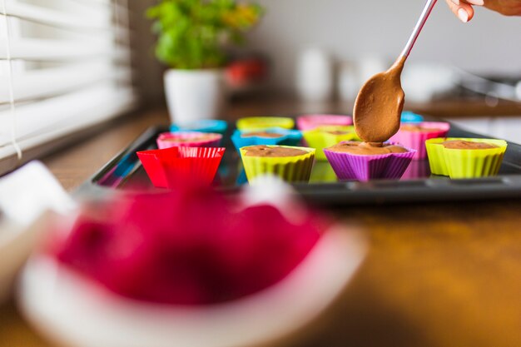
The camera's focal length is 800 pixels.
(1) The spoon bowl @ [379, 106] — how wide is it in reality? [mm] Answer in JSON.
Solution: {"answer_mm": 42}
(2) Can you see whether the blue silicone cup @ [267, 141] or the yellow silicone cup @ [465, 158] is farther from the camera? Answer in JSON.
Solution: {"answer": "blue silicone cup"}
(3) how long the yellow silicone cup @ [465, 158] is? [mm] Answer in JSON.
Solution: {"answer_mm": 60}
